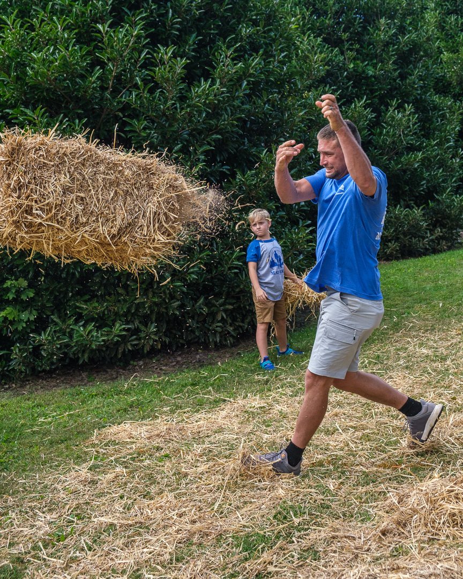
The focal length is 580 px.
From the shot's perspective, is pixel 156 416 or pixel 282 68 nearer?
pixel 156 416

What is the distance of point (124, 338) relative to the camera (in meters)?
6.79

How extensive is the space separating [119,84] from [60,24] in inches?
33.3

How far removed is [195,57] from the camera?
709cm

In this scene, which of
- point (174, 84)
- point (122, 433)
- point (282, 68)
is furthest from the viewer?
point (282, 68)

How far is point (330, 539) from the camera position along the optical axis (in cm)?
308

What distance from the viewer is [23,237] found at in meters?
5.02

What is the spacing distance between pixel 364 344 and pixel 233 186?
96.5 inches

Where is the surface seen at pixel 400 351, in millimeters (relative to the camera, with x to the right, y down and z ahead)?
(1881, 691, 6516)

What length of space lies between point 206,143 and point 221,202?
30.0 inches

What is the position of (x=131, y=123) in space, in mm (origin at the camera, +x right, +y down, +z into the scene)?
(-1120, -1859, 6543)

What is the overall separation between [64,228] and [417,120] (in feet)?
35.6

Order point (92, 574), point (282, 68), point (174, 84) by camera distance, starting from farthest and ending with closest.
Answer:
point (282, 68)
point (174, 84)
point (92, 574)

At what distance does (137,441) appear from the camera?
466 cm

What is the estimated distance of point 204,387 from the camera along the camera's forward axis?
6031 mm

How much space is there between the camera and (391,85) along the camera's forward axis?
42.6ft

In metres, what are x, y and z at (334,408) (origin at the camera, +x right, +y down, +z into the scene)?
(0.89, 1.03, 5.05)

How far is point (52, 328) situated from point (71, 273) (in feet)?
2.16

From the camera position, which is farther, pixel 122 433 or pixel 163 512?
pixel 122 433

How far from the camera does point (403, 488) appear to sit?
11.6 feet

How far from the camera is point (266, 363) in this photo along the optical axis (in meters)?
6.39

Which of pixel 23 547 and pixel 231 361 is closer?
pixel 23 547

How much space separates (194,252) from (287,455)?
3.38 meters
